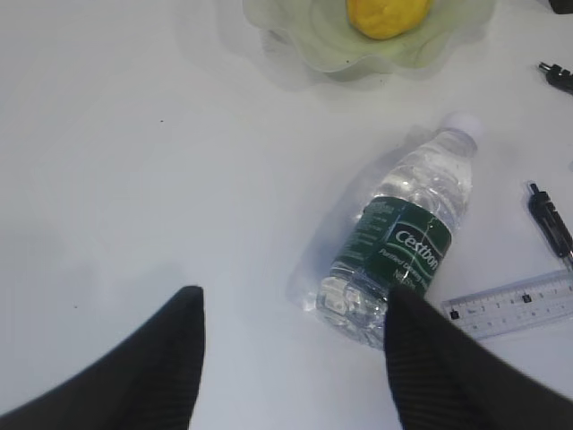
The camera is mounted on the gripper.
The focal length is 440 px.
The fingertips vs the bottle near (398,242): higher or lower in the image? lower
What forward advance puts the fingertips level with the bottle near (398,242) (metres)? 0.142 metres
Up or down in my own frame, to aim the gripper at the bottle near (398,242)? down
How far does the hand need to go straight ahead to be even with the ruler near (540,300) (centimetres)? 16.3 centimetres
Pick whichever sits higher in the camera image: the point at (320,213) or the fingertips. the point at (320,213)
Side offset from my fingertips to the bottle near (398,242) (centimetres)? 6.5 centimetres to the right
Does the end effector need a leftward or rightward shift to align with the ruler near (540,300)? right
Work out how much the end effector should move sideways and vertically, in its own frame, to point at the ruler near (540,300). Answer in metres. 0.172 metres to the right, 0.103 metres down
